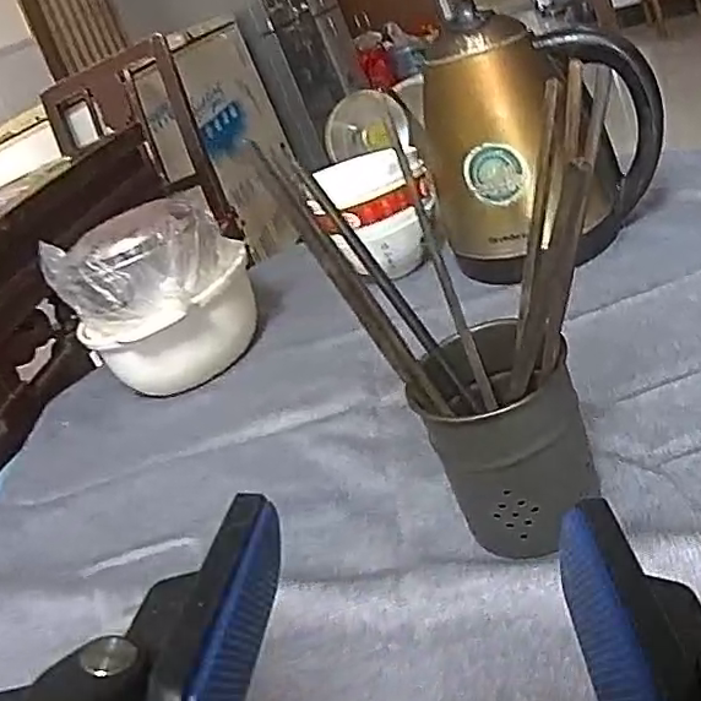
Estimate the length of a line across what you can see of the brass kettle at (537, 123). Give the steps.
Actual span ≈ 22.3 cm
Edges: (497, 282), (562, 28)
Apparent span = √((562 − 497)² + (282 − 28)²) = 262 px
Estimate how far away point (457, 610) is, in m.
0.361
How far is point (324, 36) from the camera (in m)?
3.656
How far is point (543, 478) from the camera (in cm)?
35.1
